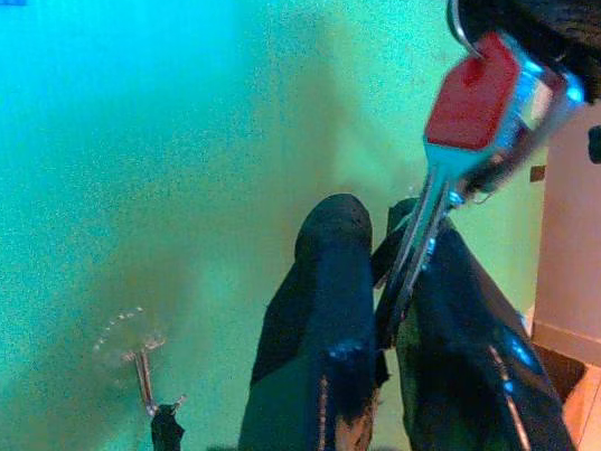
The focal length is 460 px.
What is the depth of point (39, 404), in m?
0.133
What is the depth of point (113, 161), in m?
0.141
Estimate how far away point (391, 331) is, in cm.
7.3
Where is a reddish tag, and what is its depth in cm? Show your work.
Pixel: (479, 87)
Endpoints: (452, 147), (501, 38)
Apparent size = sqrt((501 - 452)^2 + (147 - 38)^2) = 120 px
True size: about 1.9 cm
Depth = focal length * true size / apparent size = 460 * 1.9 / 120 = 7.3 cm
